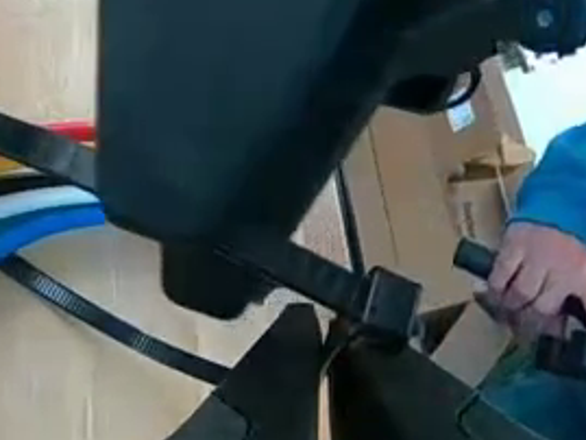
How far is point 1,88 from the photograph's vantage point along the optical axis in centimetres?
16.4

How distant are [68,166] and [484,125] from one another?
9.986 ft

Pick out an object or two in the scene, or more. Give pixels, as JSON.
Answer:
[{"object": "black zip tie", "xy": [49, 284]}]

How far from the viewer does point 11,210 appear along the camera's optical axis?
5.16 inches

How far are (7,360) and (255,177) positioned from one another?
97mm

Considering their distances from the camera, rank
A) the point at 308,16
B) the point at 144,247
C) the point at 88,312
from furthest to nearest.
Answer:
the point at 144,247 > the point at 88,312 > the point at 308,16

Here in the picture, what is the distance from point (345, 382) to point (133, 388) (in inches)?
3.99

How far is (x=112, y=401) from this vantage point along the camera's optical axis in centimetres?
16.5

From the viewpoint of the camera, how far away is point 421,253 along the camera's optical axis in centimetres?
279.9

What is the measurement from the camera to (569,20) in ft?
1.993

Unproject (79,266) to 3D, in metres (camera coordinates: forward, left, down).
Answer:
(0.170, 0.052, 0.011)

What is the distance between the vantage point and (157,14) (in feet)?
0.214

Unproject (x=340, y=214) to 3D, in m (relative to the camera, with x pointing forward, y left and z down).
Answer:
(0.362, -0.024, -0.003)

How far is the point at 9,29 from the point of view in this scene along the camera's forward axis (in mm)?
173

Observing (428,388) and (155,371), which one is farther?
(155,371)

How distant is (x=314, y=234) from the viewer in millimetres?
320

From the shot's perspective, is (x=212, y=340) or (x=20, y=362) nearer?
(x=20, y=362)

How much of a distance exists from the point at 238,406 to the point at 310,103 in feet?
0.101
